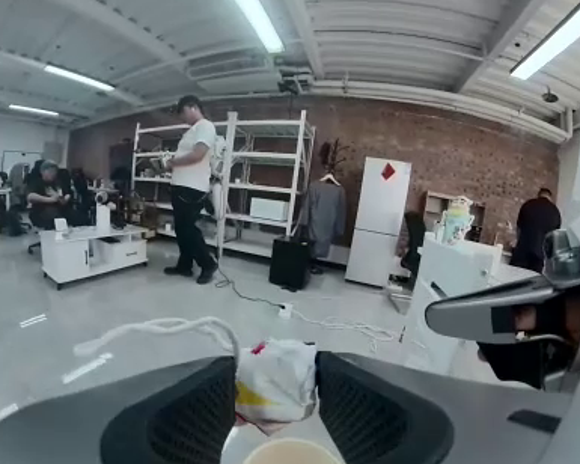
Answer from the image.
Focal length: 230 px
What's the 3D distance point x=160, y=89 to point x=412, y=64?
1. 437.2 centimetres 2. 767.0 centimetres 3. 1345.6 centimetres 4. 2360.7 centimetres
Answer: 1. 437.2 centimetres
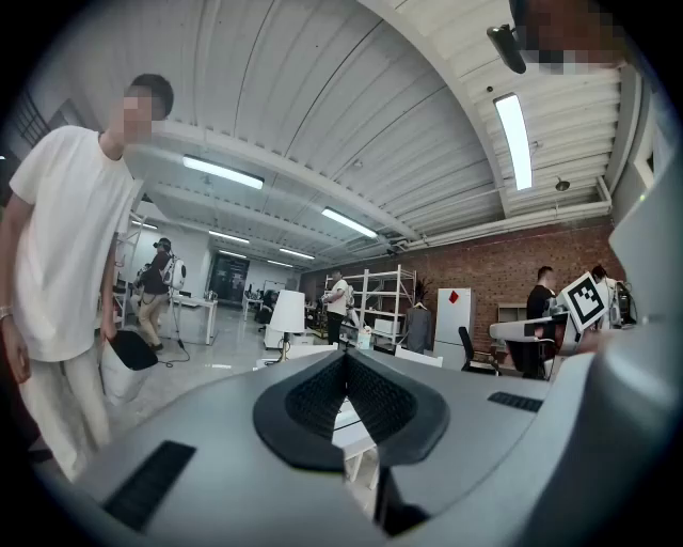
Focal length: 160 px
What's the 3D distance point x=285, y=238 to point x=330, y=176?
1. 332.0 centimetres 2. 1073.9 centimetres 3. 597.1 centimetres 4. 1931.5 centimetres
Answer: 1. 332.0 centimetres
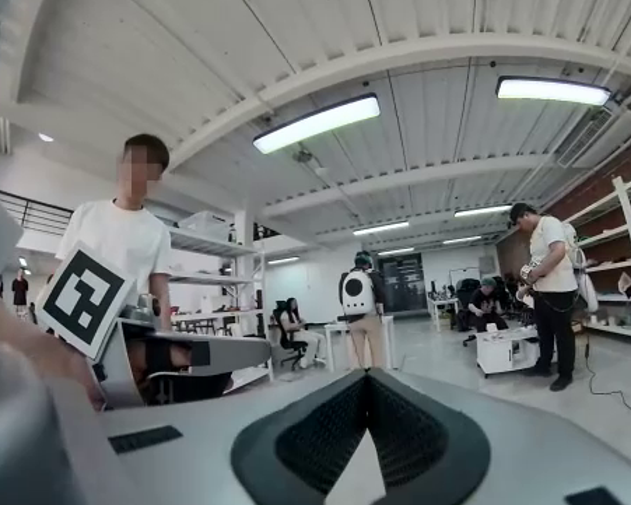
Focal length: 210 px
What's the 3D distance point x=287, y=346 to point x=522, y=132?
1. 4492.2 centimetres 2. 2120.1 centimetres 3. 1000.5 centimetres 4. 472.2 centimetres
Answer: 4. 472.2 centimetres
